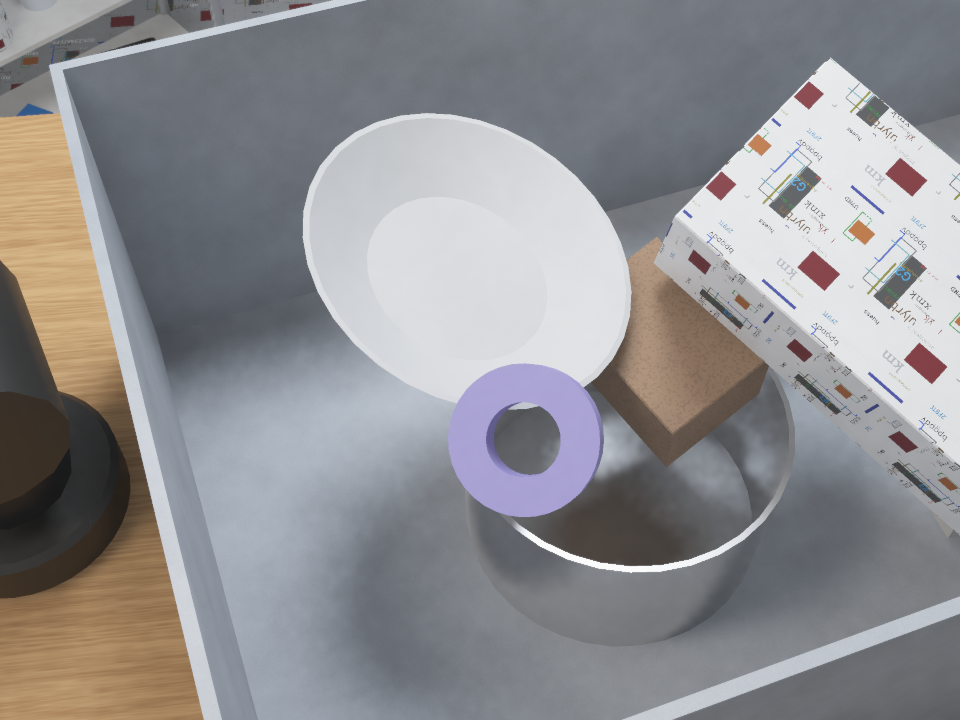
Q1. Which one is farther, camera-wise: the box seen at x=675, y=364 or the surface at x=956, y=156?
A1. The surface at x=956, y=156.

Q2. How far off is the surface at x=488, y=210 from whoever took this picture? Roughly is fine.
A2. Approx. 63 cm.

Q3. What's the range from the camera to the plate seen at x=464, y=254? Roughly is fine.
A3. Approx. 61 cm.

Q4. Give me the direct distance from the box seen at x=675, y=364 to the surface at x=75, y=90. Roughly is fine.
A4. Approx. 33 cm.

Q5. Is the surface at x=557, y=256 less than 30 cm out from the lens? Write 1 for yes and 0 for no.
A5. 0

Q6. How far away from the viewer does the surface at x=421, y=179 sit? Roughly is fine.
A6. Approx. 62 cm.

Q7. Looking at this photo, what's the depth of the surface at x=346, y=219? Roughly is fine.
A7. Approx. 59 cm.

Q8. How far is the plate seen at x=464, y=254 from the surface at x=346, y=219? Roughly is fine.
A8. Approx. 6 cm.

